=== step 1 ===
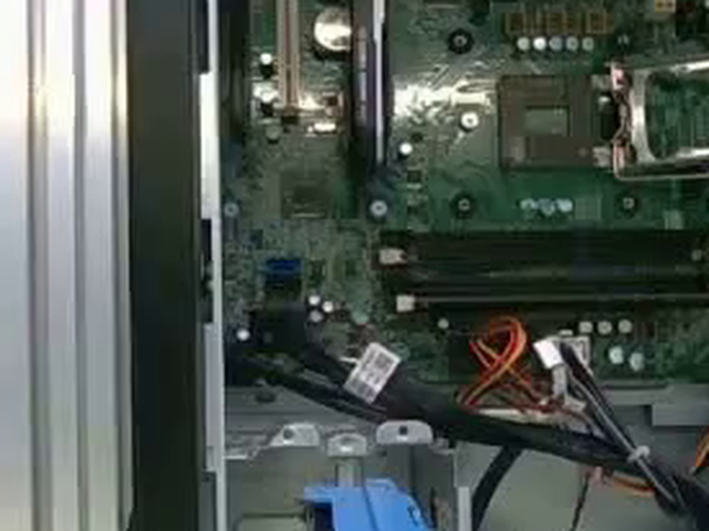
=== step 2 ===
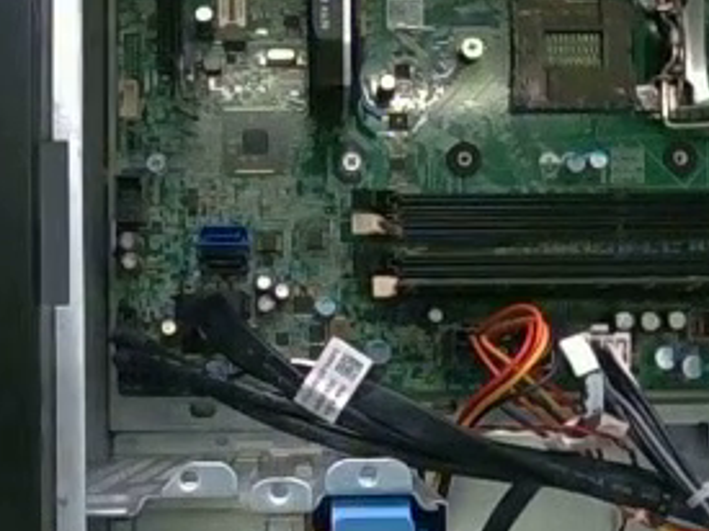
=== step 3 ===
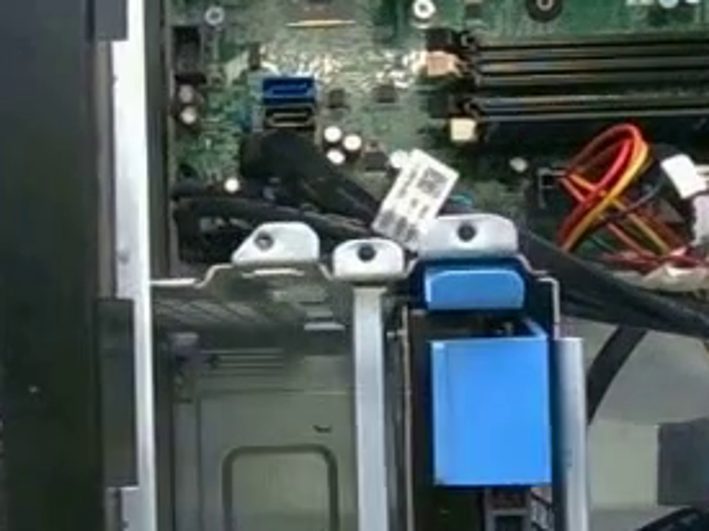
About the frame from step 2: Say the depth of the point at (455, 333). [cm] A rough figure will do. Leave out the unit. 34
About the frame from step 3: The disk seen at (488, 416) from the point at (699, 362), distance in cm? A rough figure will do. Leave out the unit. 18
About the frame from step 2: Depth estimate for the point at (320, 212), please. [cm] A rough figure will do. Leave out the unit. 35
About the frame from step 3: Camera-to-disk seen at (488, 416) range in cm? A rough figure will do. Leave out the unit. 18
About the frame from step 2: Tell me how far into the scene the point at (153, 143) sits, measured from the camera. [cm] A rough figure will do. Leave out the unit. 35
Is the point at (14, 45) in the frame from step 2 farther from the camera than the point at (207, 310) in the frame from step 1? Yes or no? no
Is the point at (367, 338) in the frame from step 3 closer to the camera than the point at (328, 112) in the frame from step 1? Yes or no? yes
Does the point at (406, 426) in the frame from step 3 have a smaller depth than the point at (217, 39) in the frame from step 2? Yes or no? yes
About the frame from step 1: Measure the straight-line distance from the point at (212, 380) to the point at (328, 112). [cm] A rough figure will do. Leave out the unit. 20
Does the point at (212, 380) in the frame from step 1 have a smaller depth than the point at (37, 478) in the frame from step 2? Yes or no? no
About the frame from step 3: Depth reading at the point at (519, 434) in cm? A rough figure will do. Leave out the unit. 18
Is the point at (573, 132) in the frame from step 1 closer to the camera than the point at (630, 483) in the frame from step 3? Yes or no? no
